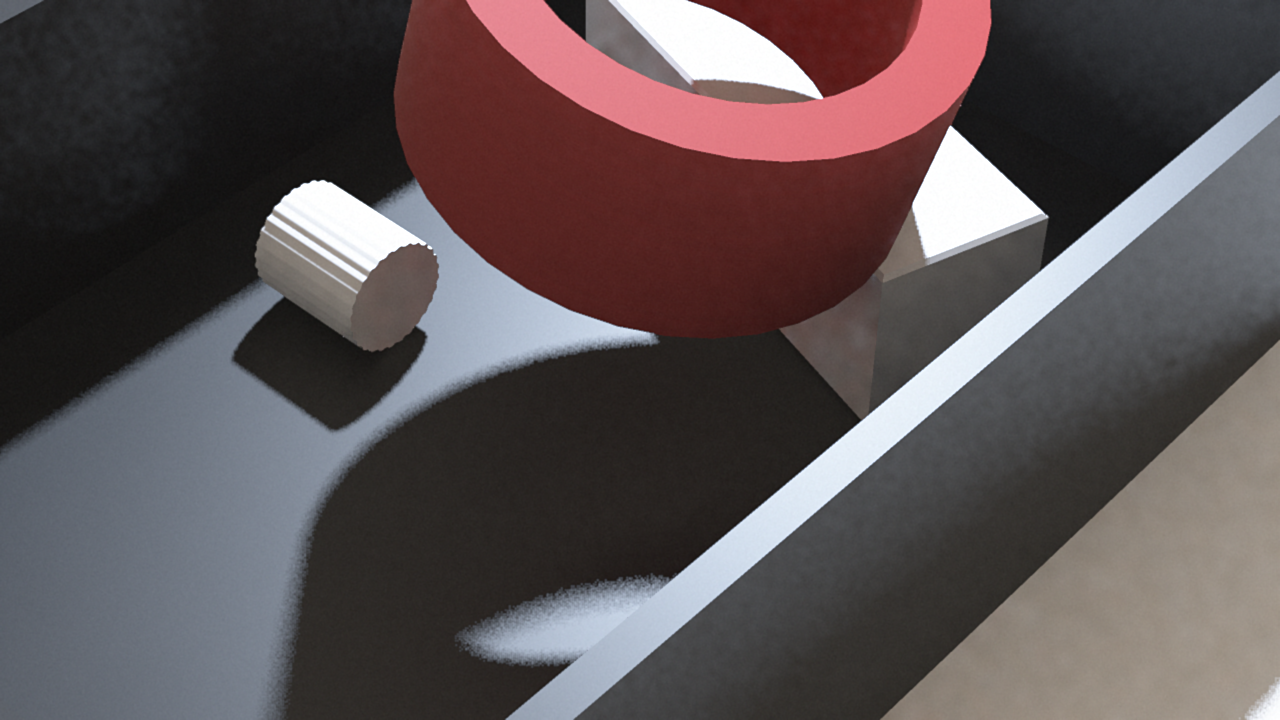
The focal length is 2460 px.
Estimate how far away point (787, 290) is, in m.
0.441
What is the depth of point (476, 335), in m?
0.510
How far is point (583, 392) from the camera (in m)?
0.498
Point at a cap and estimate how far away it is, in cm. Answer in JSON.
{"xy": [347, 265], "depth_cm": 49.2}
